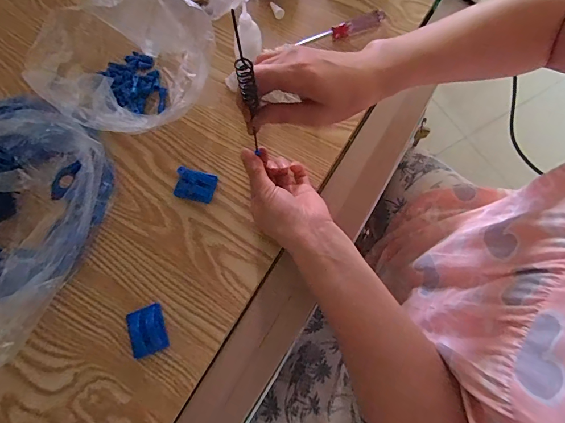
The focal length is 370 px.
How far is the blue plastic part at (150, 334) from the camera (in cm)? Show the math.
Endpoints: (142, 308), (153, 355)
Physical size ≈ 4.8 cm
Size in the image = √((153 - 142)² + (355 - 308)²) = 48 px
Distance = focal length · physical size / size in the image = 370 · 4.8 / 48 = 37.0 cm
